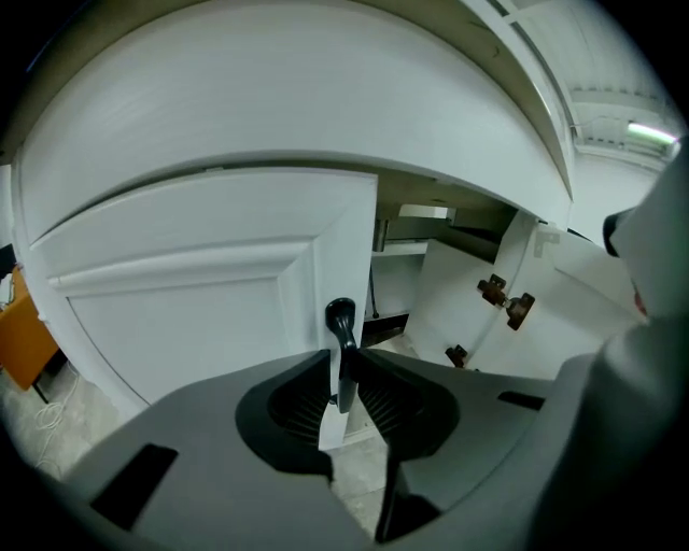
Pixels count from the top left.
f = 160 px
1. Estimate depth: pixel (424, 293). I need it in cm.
Roughly 43.5 centimetres.
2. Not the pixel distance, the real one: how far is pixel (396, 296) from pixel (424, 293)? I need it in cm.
Roughly 31.3 centimetres.
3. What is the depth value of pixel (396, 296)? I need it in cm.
Roughly 74.3 centimetres.
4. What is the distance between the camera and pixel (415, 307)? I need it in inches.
Roughly 18.9 inches.
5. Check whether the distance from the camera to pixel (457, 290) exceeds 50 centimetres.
No.
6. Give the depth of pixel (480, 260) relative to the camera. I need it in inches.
Roughly 10.2 inches.
